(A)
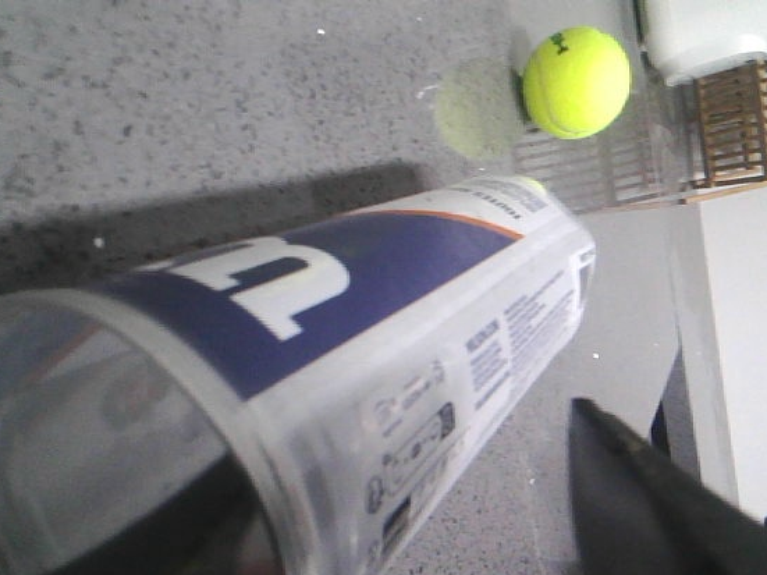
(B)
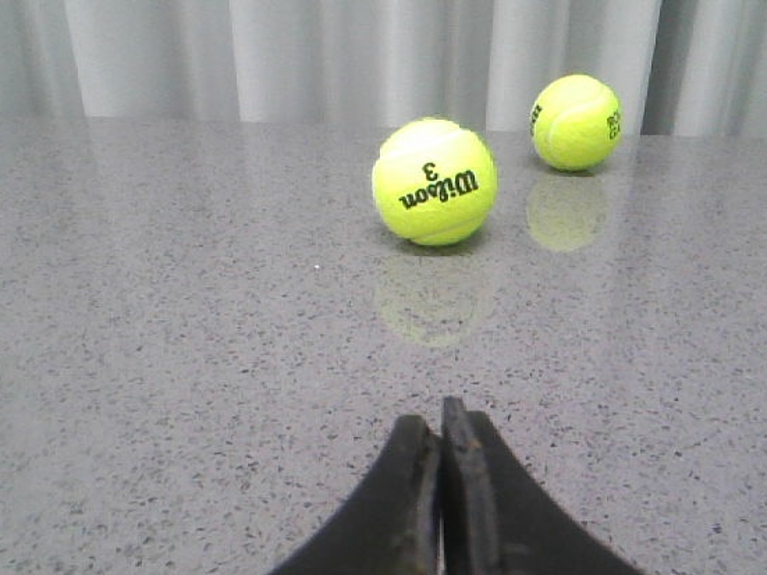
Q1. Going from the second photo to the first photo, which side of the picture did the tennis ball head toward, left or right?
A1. right

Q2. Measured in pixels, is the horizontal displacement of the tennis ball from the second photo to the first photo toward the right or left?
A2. right

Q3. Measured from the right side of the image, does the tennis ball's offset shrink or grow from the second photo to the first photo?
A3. shrink

